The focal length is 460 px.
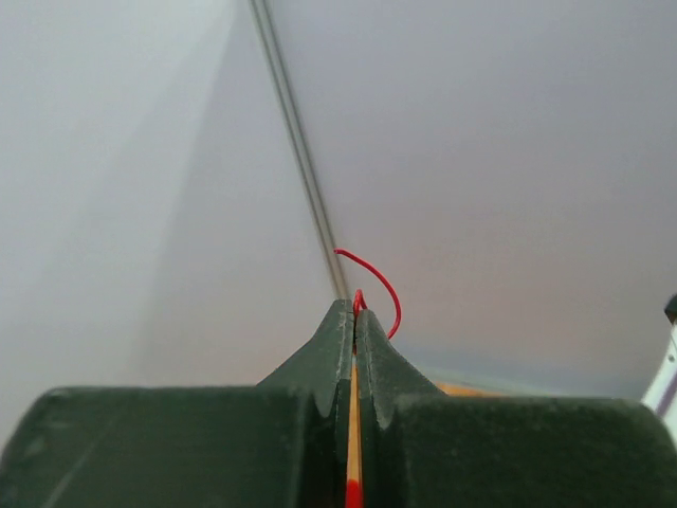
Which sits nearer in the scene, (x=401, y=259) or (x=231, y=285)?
(x=231, y=285)

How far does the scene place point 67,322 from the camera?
2.227ft

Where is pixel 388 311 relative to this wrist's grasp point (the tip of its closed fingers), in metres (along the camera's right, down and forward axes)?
(0.122, 0.125, 1.001)

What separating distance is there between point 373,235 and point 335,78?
352 millimetres

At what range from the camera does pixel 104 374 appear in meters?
0.72

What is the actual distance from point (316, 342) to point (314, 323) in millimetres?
1048

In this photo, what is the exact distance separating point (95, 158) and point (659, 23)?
0.84 meters

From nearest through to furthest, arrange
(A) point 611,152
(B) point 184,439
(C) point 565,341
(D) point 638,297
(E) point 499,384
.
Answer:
1. (B) point 184,439
2. (A) point 611,152
3. (D) point 638,297
4. (C) point 565,341
5. (E) point 499,384

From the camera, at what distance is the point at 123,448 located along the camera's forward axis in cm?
3.2

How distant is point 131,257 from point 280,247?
1.143 ft

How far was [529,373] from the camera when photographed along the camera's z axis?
1.01 meters

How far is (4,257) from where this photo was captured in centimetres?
61.3

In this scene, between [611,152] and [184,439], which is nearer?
[184,439]

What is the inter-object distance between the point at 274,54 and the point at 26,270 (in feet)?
2.07

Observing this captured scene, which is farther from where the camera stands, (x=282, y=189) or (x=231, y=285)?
(x=282, y=189)

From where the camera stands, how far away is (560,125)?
2.456ft

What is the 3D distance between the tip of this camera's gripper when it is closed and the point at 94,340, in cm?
68.8

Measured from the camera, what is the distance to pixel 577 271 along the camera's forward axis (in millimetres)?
845

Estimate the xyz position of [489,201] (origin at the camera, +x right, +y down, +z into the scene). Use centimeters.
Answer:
(29.4, -10.2, 87.7)

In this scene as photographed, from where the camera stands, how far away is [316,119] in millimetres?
1005

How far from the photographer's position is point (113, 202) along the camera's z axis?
72.7 cm

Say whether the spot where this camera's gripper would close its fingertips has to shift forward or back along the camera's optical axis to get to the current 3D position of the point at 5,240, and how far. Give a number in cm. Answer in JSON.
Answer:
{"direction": "forward", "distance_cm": 46.5}

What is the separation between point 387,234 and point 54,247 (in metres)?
0.65

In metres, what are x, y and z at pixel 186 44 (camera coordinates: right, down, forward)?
(-0.268, -0.370, 0.820)

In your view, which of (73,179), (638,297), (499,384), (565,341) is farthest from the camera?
(499,384)

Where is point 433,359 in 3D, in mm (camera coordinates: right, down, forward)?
(241, 266, 1145)

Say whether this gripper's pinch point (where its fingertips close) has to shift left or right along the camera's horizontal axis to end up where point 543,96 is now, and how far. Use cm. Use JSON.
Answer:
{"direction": "right", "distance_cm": 33.5}
